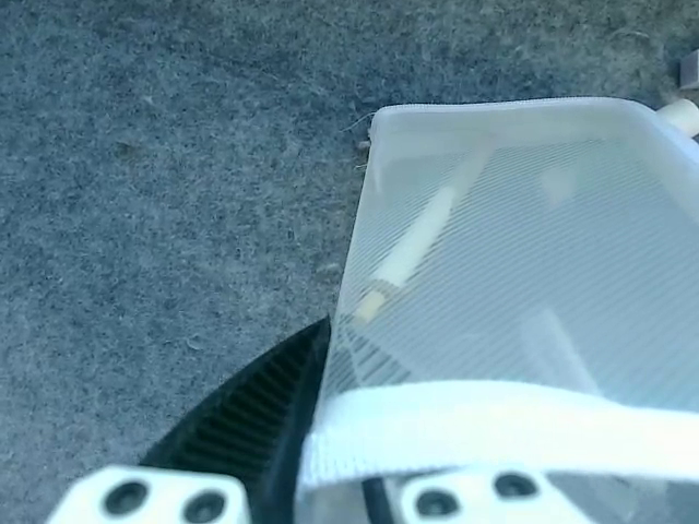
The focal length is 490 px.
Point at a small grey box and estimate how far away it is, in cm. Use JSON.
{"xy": [690, 62], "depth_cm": 23.5}
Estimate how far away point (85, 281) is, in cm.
27.4
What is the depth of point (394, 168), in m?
0.24
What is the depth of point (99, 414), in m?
0.28
